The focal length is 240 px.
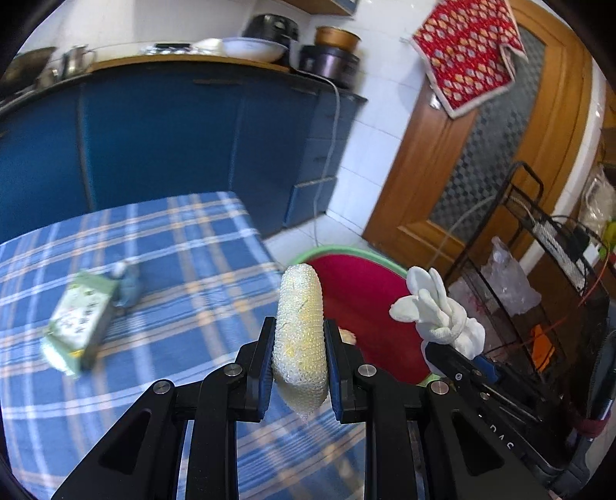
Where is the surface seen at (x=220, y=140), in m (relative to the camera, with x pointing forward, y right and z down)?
(0.617, -0.250, -0.370)

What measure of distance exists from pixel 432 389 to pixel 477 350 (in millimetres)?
118

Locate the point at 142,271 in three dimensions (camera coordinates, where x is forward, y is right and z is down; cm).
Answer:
(21.6, -17.4, 0.9)

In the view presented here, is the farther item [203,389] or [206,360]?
[206,360]

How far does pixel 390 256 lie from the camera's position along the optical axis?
1.299 m

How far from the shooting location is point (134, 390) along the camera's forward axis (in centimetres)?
13.1

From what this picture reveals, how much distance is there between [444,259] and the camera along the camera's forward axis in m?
1.085

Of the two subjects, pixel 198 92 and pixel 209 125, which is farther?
pixel 209 125

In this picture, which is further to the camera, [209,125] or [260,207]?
[260,207]

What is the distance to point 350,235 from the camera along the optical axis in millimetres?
1405

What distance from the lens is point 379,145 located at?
1.115 metres

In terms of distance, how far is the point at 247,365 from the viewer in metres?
0.079

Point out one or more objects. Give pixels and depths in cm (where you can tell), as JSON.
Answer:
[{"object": "yellow sponge", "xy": [299, 339], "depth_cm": 9.3}, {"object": "black wire rack", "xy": [539, 269]}, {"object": "green packet", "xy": [79, 319]}, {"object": "tabletop", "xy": [173, 269], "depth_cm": 23.0}]

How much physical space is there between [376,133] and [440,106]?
0.400 metres

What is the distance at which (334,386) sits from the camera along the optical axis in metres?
0.071

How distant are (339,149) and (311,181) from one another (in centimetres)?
25.7

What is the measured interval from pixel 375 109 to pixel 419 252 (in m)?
0.807

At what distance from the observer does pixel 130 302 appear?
0.176m
